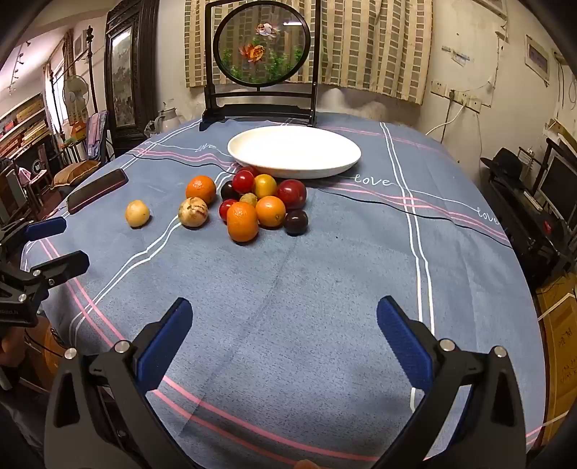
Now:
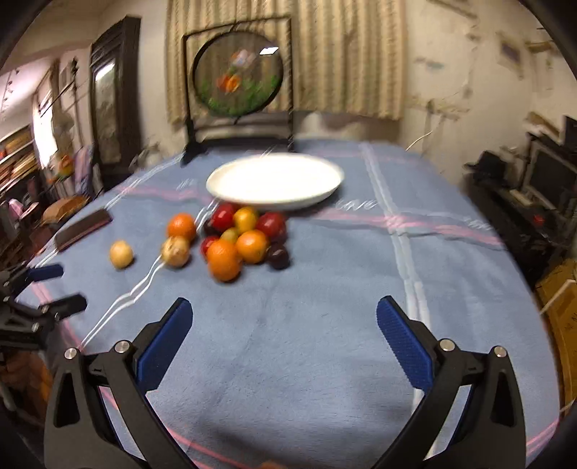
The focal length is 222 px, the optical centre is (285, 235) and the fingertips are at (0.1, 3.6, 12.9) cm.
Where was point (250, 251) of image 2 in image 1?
[268, 215]
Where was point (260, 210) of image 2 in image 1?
[280, 178]
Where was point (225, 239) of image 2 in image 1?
[245, 201]
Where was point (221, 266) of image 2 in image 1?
[240, 228]
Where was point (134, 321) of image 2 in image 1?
[148, 279]
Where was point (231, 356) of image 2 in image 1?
[246, 315]
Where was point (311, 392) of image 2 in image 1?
[321, 356]
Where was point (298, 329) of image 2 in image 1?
[312, 293]
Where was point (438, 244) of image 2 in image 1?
[449, 229]
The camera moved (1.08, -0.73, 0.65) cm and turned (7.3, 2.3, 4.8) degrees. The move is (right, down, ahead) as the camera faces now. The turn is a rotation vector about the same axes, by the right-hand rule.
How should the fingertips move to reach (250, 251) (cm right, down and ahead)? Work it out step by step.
Match in image 1: (268, 215)
Lens distortion: small
Without the rotation = (268, 215) rotated by (-7.3, -2.3, -4.8) degrees = (259, 245)
Shift in x = 259 − 250 = 9 px, too small to triangulate
Depth ≈ 24.6 cm
Right of the camera = (x − centre x) × depth / focal length = (250 − 285) × 24.6 / 222 = -3.9 cm
Down from the camera = (y − centre y) × depth / focal length = (251 − 235) × 24.6 / 222 = 1.8 cm
From the fingertips = (right, down, depth) − fingertips = (-3.9, 1.8, 24.6) − (0.1, 3.6, 12.9) = (-4.0, -1.8, 11.7) cm
Is that point where the fingertips would close? no
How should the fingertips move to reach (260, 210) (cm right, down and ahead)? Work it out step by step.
Match in image 1: (280, 178)
Lens distortion: small
Without the rotation = (280, 178) rotated by (-7.3, -2.3, -4.8) degrees = (268, 208)
Shift in x = 268 − 260 = 8 px, too small to triangulate
Depth ≈ 33.4 cm
Right of the camera = (x − centre x) × depth / focal length = (260 − 285) × 33.4 / 222 = -3.8 cm
Down from the camera = (y − centre y) × depth / focal length = (210 − 235) × 33.4 / 222 = -3.8 cm
From the fingertips = (right, down, depth) − fingertips = (-3.8, -3.8, 33.4) − (0.1, 3.6, 12.9) = (-3.9, -7.4, 20.5) cm
Is that point where the fingertips would close? no
